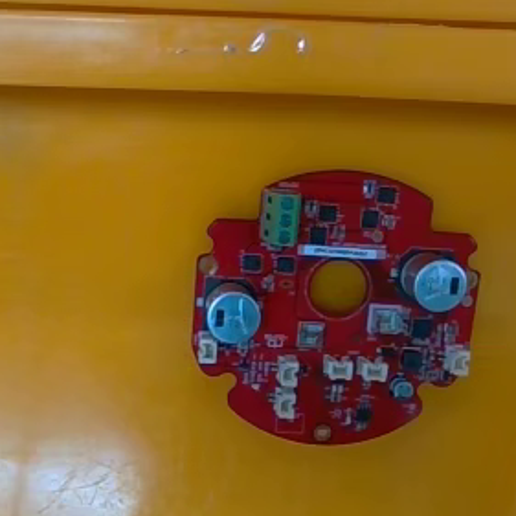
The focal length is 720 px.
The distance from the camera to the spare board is 235 millimetres.
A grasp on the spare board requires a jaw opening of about 91 millimetres.
